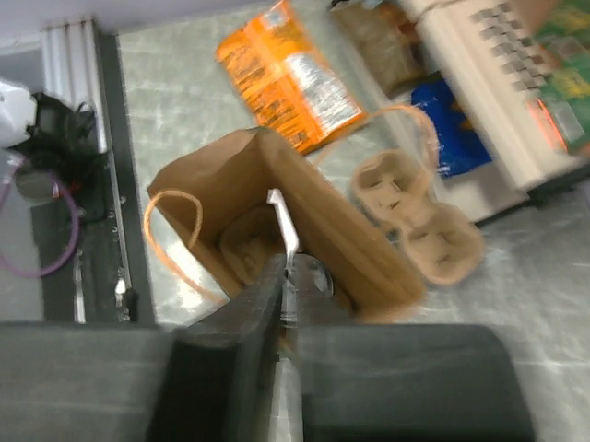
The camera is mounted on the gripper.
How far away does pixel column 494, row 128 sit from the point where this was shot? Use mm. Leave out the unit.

379

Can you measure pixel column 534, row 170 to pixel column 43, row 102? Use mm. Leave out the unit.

583

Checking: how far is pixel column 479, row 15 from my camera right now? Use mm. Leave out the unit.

413

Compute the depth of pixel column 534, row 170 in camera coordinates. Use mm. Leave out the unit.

357

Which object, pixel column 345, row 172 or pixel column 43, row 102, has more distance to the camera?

pixel column 345, row 172

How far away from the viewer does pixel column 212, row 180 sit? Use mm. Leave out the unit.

348

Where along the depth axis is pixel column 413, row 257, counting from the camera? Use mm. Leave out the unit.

510

